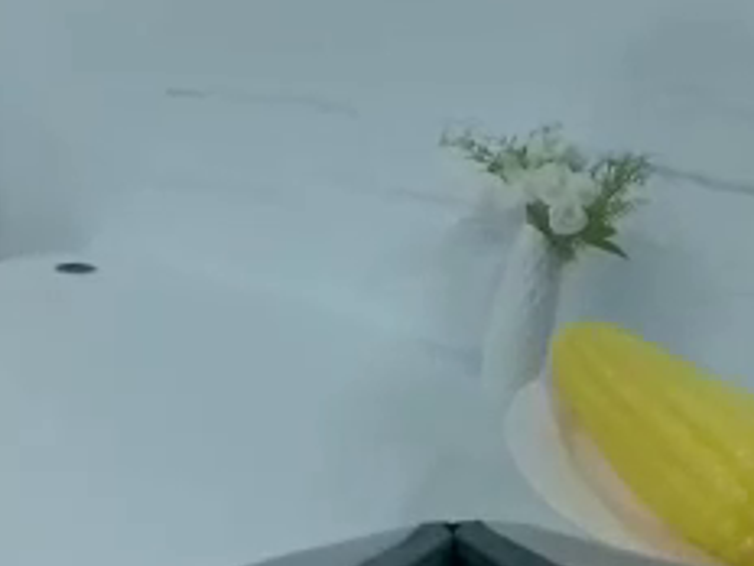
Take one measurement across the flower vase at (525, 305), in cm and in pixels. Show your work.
Physical span ≈ 18.5 cm
Edges: (502, 396), (542, 239)
Apparent span = √((542 − 502)² + (396 − 239)²) = 162 px
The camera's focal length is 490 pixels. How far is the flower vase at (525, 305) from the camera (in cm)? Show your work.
Distance = focal length × physical span / apparent span = 490 × 18.5 / 162 = 56.0 cm
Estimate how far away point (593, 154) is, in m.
0.637
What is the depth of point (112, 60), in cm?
77.4
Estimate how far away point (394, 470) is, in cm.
39.3
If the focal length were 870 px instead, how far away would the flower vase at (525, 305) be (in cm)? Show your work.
Distance = focal length × physical span / apparent span = 870 × 18.5 / 162 = 99.4 cm
